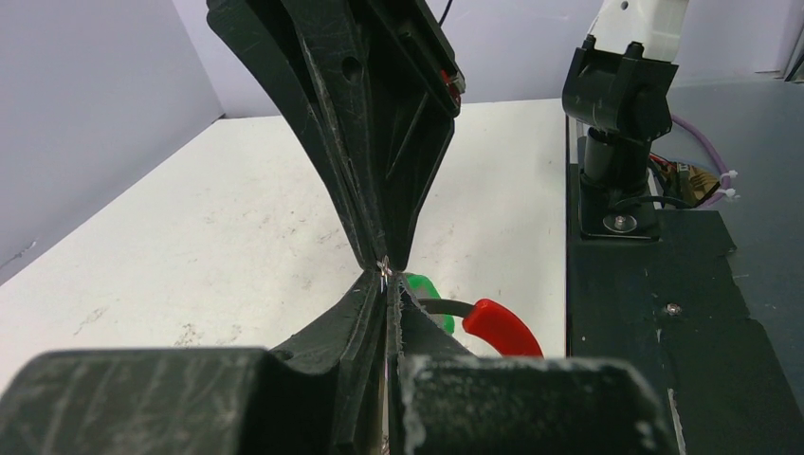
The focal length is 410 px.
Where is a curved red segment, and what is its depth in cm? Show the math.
Location: (492, 322)
Edges: (496, 348), (516, 316)
Apparent size = √((516 − 496)² + (348 − 316)²) = 38 px
True size ≈ 1.6 cm
Distance from the camera = focal length × true size ÷ apparent size = 410 × 1.6 ÷ 38 = 17.3 cm
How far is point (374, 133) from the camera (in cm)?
15.7
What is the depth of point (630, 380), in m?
0.032
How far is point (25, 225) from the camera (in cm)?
59.6
